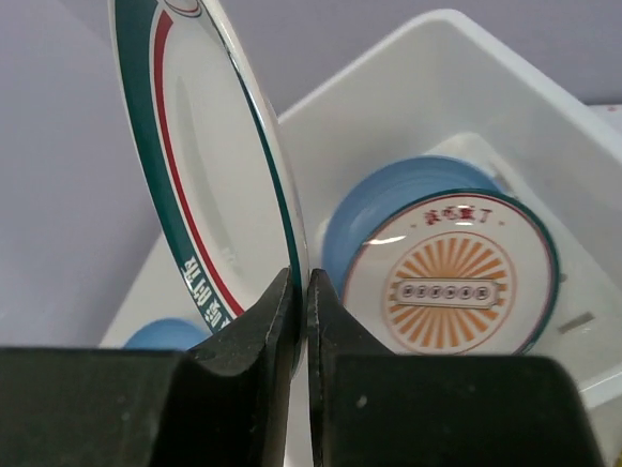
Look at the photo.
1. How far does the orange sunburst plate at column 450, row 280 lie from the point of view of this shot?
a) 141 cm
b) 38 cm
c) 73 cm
b
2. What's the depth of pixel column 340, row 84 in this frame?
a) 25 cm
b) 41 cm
b
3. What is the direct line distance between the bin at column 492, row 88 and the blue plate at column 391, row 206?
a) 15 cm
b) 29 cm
a
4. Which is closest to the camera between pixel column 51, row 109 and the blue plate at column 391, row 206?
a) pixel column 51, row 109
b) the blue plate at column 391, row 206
b
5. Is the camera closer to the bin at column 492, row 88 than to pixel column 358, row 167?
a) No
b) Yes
b
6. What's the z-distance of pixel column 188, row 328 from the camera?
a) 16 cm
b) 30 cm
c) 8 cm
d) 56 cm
d
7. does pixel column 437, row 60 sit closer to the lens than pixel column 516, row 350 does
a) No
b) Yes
a
